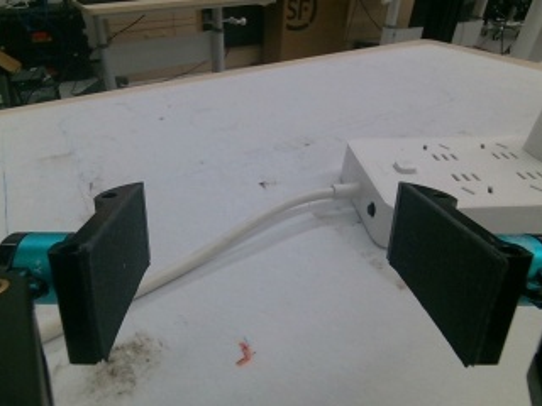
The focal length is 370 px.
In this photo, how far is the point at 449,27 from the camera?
4.574ft

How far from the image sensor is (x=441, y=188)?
0.740ft

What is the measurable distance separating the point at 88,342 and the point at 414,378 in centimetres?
14.0

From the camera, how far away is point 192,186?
0.880 ft

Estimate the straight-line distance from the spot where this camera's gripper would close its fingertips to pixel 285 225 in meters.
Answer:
0.12

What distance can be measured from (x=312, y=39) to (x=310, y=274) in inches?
104.28

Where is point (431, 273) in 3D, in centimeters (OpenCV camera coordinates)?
(3.9, 1.7, 9.5)

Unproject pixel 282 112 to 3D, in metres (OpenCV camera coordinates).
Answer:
(0.011, -0.095, 0.387)

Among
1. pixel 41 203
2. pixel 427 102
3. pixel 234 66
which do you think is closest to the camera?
pixel 41 203

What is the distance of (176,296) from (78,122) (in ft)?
0.83

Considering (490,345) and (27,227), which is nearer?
(490,345)

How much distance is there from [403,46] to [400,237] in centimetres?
61.4

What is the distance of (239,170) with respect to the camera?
29.0cm

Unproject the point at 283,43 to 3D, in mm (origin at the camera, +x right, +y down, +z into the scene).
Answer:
(80, -1073, 2475)

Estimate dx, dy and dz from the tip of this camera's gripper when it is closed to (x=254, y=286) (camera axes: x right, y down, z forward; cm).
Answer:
(-0.8, 3.7, 8.1)

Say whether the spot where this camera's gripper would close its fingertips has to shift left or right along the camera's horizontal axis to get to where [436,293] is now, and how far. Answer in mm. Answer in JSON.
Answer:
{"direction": "right", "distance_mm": 41}

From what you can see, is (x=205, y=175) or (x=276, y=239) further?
(x=205, y=175)

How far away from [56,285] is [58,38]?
2753 millimetres

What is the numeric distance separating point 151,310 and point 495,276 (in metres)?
0.15

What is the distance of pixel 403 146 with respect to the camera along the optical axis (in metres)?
0.27

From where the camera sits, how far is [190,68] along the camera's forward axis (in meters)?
1.98

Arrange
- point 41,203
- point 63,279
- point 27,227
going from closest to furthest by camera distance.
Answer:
1. point 63,279
2. point 27,227
3. point 41,203

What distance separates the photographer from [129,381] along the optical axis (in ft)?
0.49

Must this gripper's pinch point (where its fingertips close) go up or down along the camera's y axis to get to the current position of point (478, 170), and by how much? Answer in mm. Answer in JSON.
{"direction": "up", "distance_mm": 28}

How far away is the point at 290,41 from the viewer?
8.175ft

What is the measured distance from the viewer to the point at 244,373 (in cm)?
15.6

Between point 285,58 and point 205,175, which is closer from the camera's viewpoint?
point 205,175
